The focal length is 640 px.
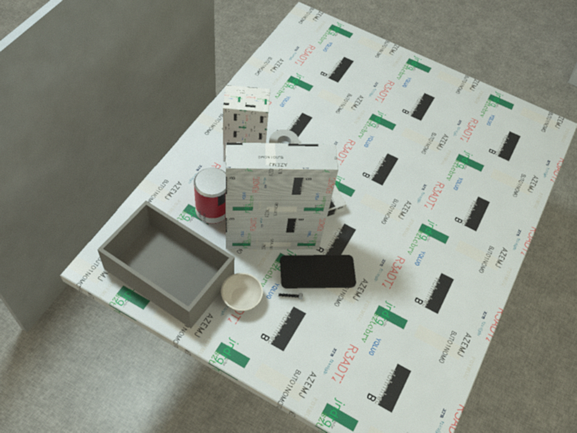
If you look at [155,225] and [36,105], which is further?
[36,105]

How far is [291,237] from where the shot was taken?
1.318 m

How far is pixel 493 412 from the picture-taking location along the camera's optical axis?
1865mm

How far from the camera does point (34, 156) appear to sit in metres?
1.516

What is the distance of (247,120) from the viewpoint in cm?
134.7

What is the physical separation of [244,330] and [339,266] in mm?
241

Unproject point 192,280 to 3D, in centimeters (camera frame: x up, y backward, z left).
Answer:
(-12.9, -129.9, 19.5)

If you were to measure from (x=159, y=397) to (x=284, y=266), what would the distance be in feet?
2.379

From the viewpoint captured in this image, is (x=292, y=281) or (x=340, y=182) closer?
(x=292, y=281)

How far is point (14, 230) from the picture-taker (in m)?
1.585

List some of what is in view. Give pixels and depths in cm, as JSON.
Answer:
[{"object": "bin", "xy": [167, 263], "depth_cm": 131.5}, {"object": "box", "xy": [244, 115], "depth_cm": 133.4}, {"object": "can", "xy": [210, 195], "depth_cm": 128.6}, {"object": "bowl", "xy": [241, 291], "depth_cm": 129.3}]

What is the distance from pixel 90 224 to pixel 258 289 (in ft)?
2.754

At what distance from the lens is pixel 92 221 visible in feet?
6.318

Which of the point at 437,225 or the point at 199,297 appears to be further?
the point at 437,225

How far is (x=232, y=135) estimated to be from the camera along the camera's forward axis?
1.388 meters

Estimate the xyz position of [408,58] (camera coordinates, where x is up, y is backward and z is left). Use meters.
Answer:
(0.420, -1.701, -0.318)

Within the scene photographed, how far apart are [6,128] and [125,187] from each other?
646 millimetres

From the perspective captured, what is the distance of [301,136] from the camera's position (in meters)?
1.527
